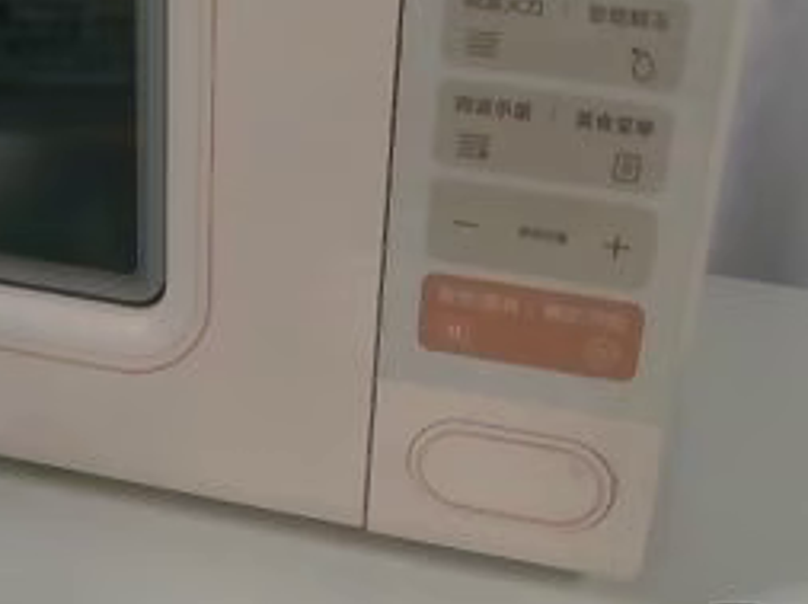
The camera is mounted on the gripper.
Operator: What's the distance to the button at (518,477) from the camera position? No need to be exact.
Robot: 0.36 metres
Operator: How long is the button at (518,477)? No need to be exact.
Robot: 0.06 metres
